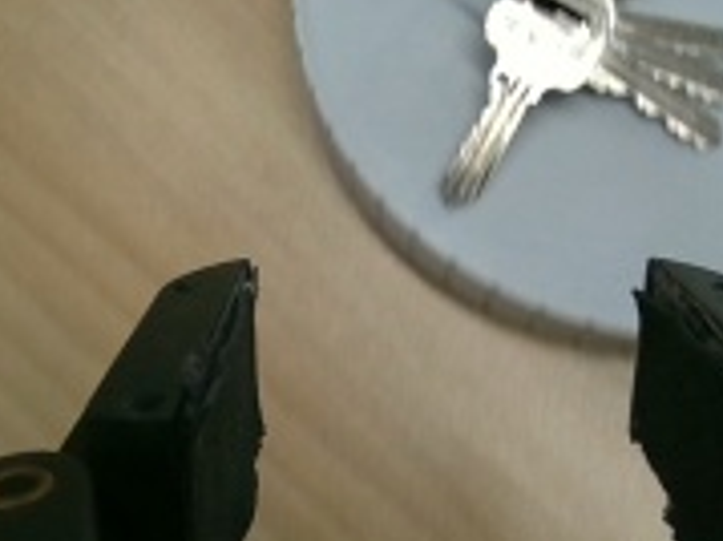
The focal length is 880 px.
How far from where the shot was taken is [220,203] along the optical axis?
0.200m

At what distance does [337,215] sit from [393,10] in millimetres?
48

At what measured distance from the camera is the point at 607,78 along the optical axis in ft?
0.621

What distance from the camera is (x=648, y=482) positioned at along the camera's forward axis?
17.8cm

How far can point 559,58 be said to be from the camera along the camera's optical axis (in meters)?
0.190

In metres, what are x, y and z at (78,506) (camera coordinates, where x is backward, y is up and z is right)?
(-0.065, -0.018, -0.021)

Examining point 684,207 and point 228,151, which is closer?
point 684,207

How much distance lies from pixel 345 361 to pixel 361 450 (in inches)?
0.75

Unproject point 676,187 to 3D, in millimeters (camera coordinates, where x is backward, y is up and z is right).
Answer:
(-184, 17, 66)

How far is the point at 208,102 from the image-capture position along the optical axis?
0.208 metres

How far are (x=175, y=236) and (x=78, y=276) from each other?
2.3cm

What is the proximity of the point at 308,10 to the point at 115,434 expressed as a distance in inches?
5.71

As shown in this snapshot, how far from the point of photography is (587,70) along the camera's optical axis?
0.190m

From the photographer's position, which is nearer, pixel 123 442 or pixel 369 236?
pixel 123 442

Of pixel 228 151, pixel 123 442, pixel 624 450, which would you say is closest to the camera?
pixel 123 442

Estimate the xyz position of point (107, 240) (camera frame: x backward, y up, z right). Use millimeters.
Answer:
(-199, 7, -57)

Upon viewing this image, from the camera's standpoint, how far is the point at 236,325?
0.091 m

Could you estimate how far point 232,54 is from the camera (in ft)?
0.692

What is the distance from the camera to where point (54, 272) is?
19.7 cm

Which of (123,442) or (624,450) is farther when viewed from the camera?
(624,450)

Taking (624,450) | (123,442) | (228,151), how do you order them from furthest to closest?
1. (228,151)
2. (624,450)
3. (123,442)
